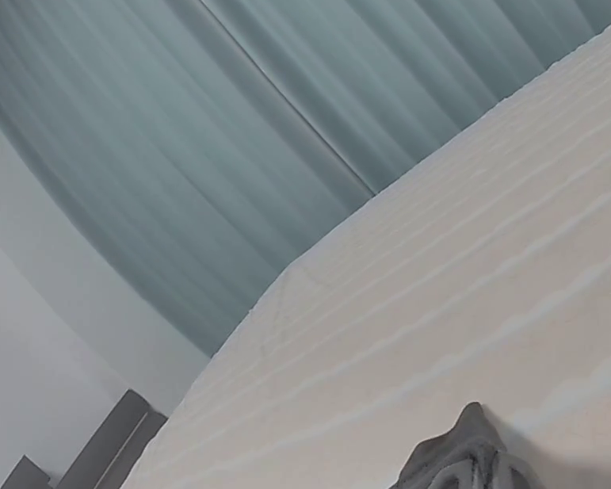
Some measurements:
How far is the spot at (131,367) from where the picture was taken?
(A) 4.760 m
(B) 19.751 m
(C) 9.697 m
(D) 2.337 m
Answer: D
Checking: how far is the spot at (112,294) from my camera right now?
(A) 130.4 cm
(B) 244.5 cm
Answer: B
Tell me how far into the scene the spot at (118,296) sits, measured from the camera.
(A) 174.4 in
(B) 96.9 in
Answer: B
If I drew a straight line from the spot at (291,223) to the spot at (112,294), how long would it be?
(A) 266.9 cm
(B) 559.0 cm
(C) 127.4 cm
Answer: C
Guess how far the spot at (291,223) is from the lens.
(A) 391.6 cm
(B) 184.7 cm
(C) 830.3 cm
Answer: B
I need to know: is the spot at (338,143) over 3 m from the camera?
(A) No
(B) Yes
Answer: A
